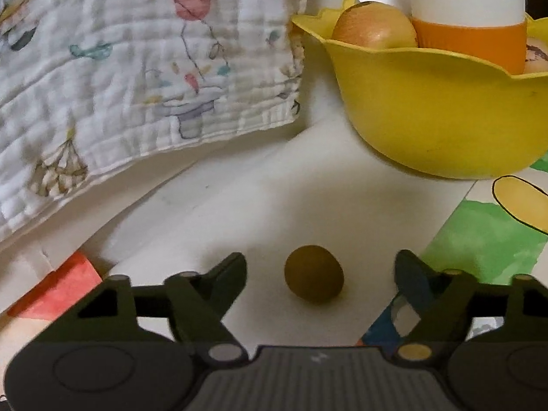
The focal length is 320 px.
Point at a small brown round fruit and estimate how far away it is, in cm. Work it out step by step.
Location: (314, 272)
Endpoints: (291, 252), (336, 297)
Size in pixels = √((336 - 291)² + (297 - 252)²) = 64 px
True size ≈ 3.2 cm
Distance = focal length × true size / size in pixels = 320 × 3.2 / 64 = 16.0 cm
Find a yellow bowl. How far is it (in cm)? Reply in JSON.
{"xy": [457, 121], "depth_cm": 15.9}
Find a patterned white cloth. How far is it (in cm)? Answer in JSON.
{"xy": [121, 29], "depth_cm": 11.7}
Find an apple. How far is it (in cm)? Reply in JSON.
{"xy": [374, 26], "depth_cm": 17.6}
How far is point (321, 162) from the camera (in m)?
0.241
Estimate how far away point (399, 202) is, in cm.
20.3
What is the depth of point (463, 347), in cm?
5.7
